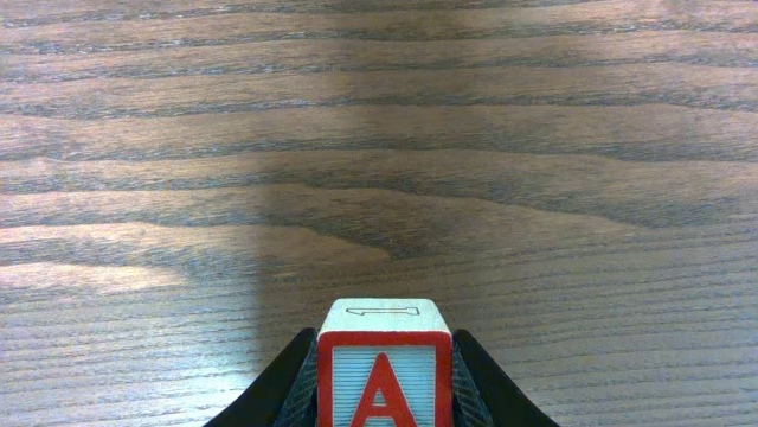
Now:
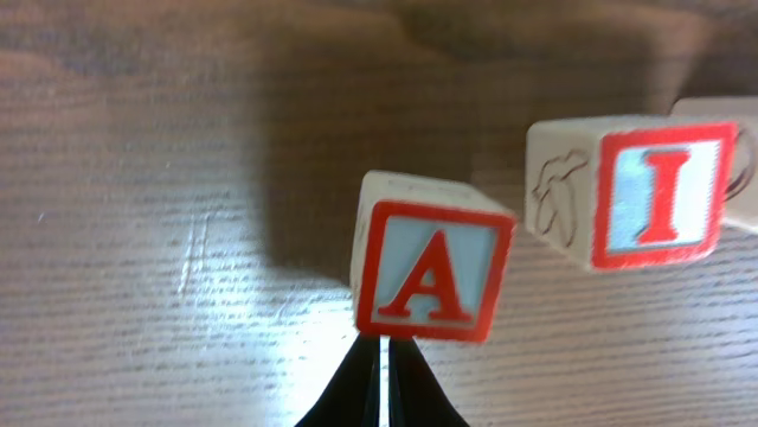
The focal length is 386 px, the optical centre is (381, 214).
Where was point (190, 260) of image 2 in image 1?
out of view
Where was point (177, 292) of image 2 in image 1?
out of view
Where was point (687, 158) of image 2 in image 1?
out of view
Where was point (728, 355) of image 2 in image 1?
out of view
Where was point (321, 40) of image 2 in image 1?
out of view
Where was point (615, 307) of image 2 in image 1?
out of view
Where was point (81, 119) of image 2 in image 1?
out of view
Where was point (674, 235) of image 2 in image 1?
out of view
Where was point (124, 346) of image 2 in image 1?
out of view
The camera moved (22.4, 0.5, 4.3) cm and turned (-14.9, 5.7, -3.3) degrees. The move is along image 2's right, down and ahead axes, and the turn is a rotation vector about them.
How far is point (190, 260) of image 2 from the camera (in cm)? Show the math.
In image 1: out of view, so can't triangulate
Estimated depth ~ 10.2 cm
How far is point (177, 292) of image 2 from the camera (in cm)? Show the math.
In image 1: out of view, so can't triangulate
Estimated depth ~ 10.4 cm
